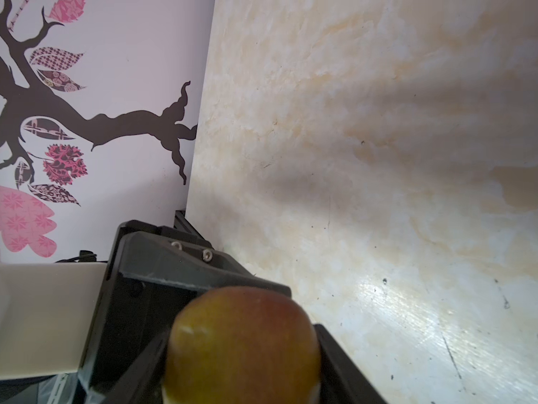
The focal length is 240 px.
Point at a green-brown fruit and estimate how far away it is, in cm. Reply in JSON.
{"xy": [242, 360], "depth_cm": 6.9}
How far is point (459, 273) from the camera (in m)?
0.176
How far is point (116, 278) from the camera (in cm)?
12.0
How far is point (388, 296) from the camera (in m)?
0.216
